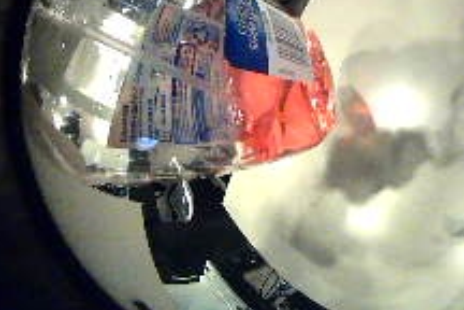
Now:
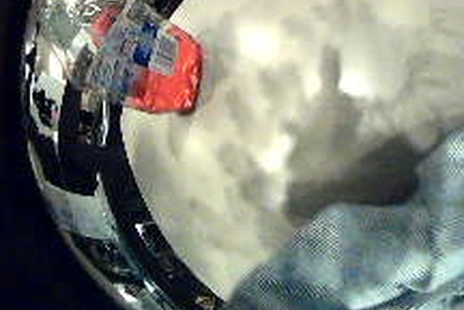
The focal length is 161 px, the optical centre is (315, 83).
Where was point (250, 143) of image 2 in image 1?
[443, 203]
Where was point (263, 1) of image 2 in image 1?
[396, 67]
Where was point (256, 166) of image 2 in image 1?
[451, 217]
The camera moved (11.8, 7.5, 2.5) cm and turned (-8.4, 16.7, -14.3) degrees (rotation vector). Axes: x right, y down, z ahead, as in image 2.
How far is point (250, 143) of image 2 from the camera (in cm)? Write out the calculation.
In image 1: (443, 203)
Lens distortion: too large to triangulate
Depth by eye ~ 13.3 cm
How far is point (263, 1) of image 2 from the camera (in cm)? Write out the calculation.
In image 1: (396, 67)
Lens distortion: too large to triangulate
Depth by eye ~ 18.9 cm
